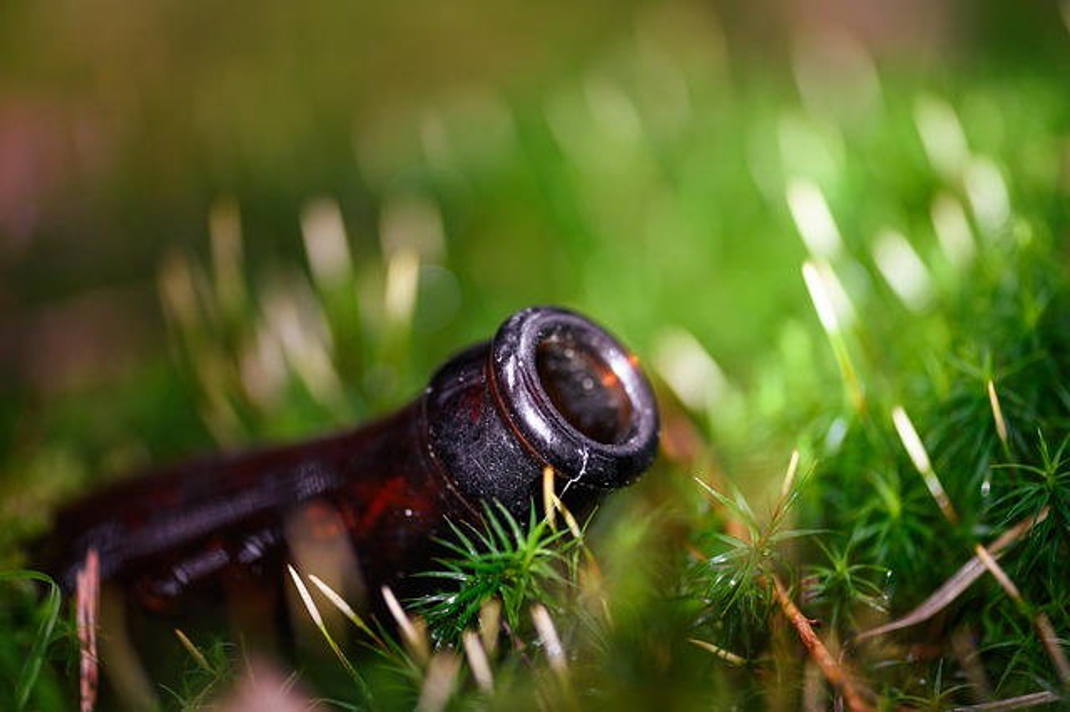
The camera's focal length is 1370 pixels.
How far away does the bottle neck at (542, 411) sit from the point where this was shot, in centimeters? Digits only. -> 17.4
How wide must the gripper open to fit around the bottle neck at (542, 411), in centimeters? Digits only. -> 2.7
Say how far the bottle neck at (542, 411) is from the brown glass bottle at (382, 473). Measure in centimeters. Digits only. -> 2.7
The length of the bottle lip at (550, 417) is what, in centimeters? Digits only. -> 2.6
